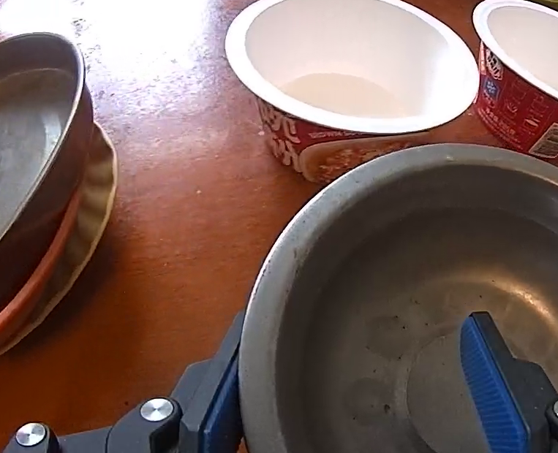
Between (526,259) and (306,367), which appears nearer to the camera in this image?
(306,367)

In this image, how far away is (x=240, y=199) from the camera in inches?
7.66

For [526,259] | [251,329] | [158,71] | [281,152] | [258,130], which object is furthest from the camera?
[158,71]

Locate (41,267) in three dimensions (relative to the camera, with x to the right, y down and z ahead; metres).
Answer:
(-0.070, 0.012, 0.117)

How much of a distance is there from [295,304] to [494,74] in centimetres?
16.5

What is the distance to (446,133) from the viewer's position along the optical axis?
0.733ft

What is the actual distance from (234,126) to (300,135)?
0.060 metres

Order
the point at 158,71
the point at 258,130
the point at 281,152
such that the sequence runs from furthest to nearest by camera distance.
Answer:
the point at 158,71 → the point at 258,130 → the point at 281,152

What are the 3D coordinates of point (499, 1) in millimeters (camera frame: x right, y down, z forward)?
(125, -133, 216)

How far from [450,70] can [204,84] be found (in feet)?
0.427

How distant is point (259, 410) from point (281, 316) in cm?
2.4

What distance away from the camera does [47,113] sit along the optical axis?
16.7 cm

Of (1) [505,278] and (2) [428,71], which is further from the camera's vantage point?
(2) [428,71]

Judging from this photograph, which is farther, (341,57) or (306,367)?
(341,57)

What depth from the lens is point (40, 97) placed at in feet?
0.565

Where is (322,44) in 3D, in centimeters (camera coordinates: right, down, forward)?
(2.0, -9.4, 21.8)

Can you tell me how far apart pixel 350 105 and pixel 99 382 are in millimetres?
178

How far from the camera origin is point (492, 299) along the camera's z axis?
144 millimetres

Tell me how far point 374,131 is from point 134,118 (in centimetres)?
13.3

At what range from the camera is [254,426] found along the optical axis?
9.1cm

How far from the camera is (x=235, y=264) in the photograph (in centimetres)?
17.7

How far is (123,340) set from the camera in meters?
0.157

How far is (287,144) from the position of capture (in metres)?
0.183
